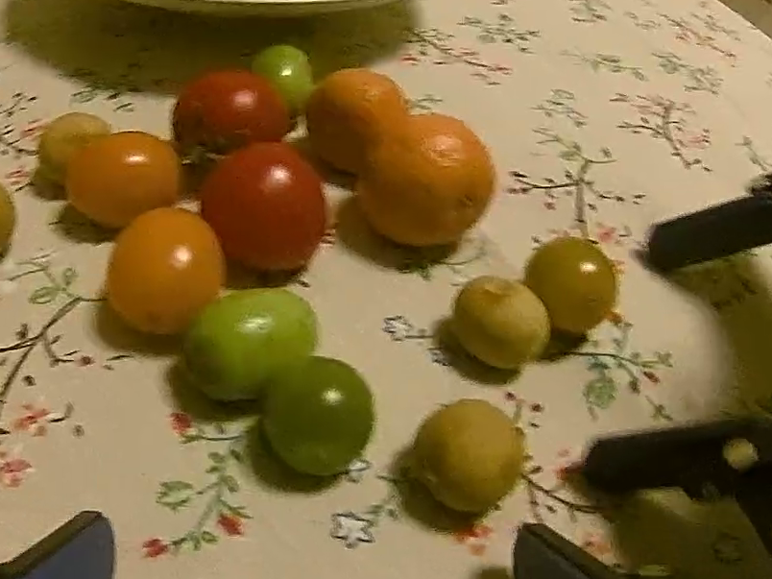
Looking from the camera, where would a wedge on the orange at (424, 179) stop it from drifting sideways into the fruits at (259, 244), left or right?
Left
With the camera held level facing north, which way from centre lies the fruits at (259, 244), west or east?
West
